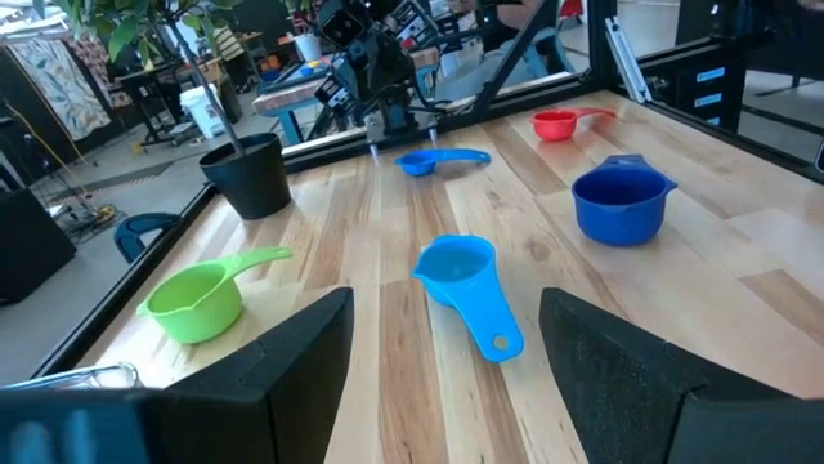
**Is the gripper's horizontal pixel coordinate larger or smaller than the handle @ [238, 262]'s, when x is measured from the right edge of the camera image?**
smaller

**Which thirds line could the handle reach without crossing the centre of the frame: left or right?**
left

